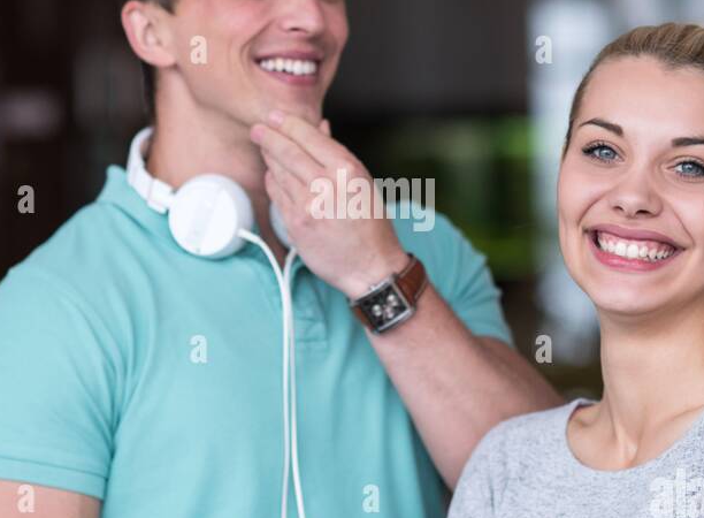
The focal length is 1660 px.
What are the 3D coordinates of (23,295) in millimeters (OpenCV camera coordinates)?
(-282, 31, 1433)

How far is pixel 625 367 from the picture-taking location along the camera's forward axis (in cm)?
136

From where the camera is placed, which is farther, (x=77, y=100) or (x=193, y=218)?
(x=77, y=100)

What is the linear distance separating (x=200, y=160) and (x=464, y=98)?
5752 millimetres

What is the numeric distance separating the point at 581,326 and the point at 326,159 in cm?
50

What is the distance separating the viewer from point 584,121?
4.42ft

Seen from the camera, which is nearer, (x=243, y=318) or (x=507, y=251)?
(x=243, y=318)

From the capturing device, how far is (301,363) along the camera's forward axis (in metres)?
1.51

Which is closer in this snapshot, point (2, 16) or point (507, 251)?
point (507, 251)

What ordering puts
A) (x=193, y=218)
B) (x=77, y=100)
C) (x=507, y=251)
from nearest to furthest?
(x=193, y=218), (x=507, y=251), (x=77, y=100)

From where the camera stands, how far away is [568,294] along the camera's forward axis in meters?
2.14

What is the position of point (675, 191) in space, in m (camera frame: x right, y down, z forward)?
(0.25, -0.05, 1.30)

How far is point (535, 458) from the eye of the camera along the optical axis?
1394mm

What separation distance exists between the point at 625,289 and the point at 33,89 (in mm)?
5610

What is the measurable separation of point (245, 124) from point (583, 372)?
429 mm

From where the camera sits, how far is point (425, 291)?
1481 mm

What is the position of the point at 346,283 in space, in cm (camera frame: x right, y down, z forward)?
(0, 2, 145)

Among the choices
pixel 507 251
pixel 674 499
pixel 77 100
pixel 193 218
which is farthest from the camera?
pixel 77 100

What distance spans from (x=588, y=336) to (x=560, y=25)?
5080mm

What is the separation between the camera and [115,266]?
1.46 meters

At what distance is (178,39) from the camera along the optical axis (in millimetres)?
1505

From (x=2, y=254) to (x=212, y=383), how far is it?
3.63 feet

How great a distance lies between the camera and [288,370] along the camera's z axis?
58.8 inches
